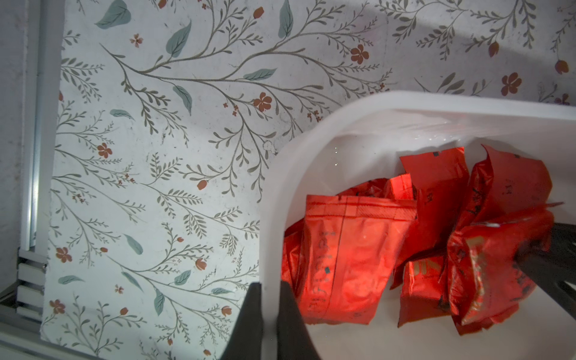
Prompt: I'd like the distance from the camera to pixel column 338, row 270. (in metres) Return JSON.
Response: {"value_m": 0.118}

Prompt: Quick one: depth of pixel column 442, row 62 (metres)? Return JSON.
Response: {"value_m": 0.170}

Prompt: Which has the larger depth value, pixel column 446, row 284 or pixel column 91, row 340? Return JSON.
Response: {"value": "pixel column 91, row 340"}

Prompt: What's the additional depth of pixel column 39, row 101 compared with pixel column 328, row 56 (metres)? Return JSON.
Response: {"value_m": 0.038}

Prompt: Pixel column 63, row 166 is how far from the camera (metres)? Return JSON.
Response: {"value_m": 0.211}

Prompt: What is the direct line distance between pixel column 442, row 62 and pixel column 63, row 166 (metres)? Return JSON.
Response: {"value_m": 0.374}

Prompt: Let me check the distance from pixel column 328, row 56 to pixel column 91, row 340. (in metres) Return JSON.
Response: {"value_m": 0.396}

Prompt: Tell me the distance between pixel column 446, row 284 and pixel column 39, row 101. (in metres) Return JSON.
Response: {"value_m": 0.410}

